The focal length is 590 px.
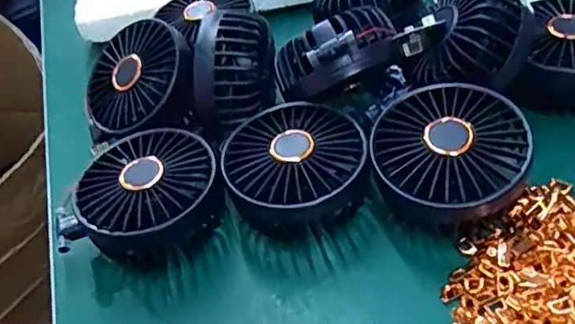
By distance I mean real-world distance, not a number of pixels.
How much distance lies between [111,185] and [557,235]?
0.254 metres

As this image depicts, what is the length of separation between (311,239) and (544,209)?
13.4cm

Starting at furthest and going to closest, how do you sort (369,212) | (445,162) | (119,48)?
(119,48) → (369,212) → (445,162)

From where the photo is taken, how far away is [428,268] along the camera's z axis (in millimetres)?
330

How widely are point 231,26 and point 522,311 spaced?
0.245m

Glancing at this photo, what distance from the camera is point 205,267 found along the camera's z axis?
1.169 ft

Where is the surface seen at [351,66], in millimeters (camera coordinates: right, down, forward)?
(40, -60, 374)

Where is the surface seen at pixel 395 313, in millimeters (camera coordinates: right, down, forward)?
(56, 79, 311)

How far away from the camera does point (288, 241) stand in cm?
35.2

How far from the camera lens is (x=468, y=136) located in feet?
1.070

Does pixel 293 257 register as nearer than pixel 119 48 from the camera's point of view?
Yes

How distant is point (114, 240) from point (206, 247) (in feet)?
0.185

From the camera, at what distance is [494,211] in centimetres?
31.2

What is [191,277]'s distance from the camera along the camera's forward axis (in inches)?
13.93

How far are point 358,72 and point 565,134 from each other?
0.144m

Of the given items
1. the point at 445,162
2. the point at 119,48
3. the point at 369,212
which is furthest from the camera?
the point at 119,48

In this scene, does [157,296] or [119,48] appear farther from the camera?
[119,48]

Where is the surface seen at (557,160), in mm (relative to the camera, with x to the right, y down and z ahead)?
(168, -1, 368)

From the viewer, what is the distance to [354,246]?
35.0cm

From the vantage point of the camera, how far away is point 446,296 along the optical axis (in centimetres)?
31.0

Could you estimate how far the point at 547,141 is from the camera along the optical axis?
382 mm

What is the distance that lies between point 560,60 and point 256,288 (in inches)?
9.51

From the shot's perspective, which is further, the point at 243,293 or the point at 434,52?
the point at 434,52
